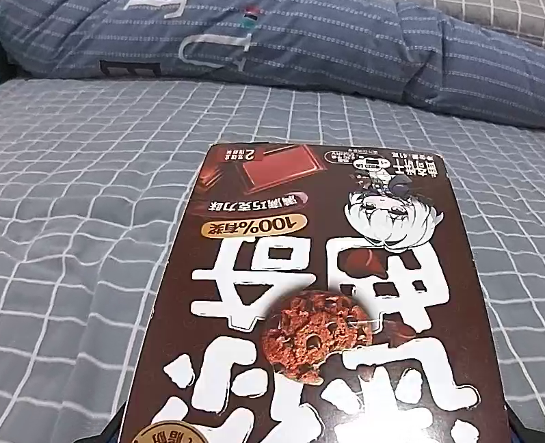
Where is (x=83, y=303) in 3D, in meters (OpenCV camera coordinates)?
(-0.149, 0.060, 0.303)

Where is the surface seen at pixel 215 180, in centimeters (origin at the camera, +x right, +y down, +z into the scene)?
(-2.0, -1.4, 14.4)

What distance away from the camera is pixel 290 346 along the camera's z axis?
96mm

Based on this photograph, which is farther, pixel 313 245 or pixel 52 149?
pixel 52 149

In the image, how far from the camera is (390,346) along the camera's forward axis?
9.4 cm

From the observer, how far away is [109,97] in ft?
2.570

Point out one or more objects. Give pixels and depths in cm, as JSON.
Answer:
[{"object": "cookie box", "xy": [314, 377], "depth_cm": 9.0}]

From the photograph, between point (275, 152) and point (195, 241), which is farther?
point (275, 152)

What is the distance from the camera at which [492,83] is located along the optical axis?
2.572 feet

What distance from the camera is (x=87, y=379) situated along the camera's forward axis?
237 millimetres

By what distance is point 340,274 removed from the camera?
0.366 ft

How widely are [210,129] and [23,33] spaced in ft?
2.108

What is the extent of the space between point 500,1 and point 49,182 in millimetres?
1061

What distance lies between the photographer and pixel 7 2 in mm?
778

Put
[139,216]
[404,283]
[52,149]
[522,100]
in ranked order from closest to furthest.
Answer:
1. [404,283]
2. [139,216]
3. [52,149]
4. [522,100]

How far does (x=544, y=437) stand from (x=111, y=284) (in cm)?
30.7

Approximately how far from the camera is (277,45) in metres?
0.797

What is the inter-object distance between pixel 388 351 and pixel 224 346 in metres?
0.039
